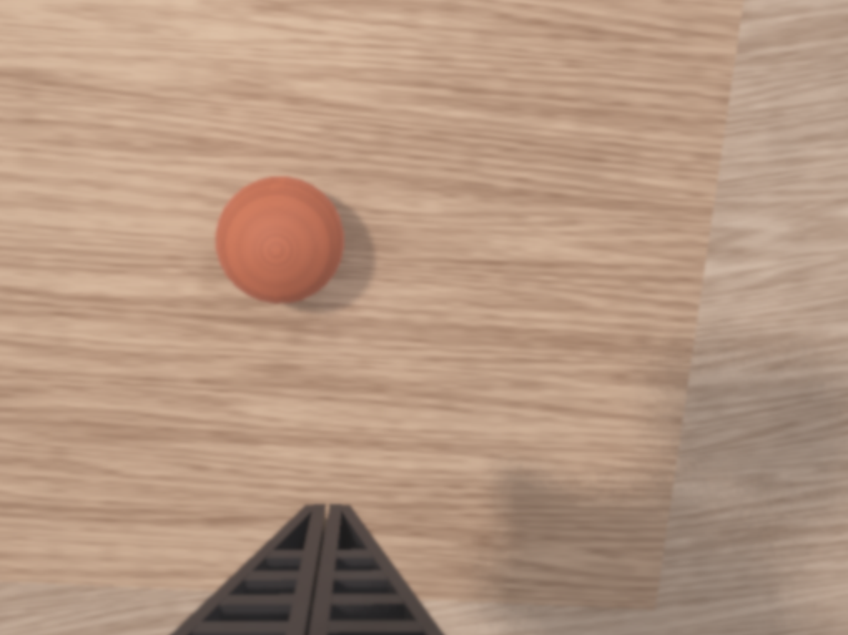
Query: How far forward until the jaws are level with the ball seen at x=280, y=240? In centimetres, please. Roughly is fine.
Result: 10 cm
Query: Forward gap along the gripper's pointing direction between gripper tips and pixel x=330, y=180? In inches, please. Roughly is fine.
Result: 6 in
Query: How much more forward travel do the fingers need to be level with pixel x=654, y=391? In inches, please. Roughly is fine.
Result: 6 in
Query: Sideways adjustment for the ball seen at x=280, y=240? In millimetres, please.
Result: left 20 mm
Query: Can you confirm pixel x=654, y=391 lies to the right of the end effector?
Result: yes
